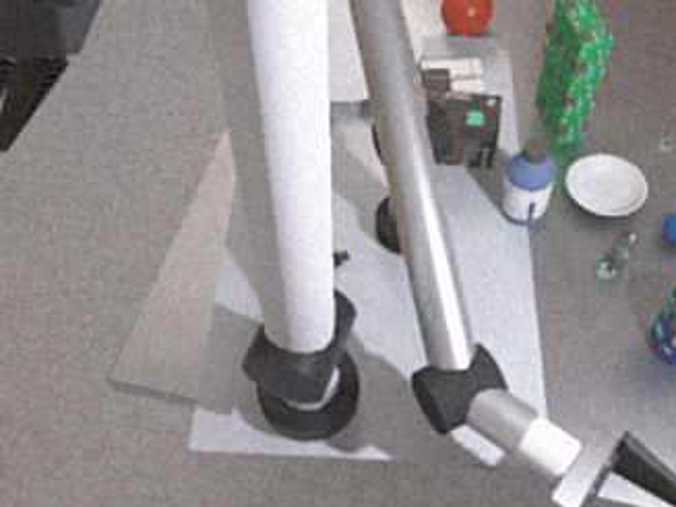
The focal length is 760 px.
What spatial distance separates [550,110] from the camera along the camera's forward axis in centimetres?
102.9

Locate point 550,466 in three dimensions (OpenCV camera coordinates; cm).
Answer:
(18.3, 18.2, 66.0)

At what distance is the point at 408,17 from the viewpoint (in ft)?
3.846

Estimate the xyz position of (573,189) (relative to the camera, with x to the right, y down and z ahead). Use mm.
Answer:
(304, -83, 984)

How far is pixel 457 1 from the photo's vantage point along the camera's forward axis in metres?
1.118

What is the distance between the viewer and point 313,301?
24.65 inches

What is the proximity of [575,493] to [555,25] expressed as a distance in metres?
0.594

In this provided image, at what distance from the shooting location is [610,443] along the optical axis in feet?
2.224

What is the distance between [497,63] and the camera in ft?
3.730

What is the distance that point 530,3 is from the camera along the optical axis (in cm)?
121.4

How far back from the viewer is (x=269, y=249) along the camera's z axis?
55.8 cm

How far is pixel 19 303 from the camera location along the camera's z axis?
73.08 inches

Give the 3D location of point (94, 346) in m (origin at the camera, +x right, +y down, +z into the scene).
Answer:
(-0.570, 0.217, 1.780)
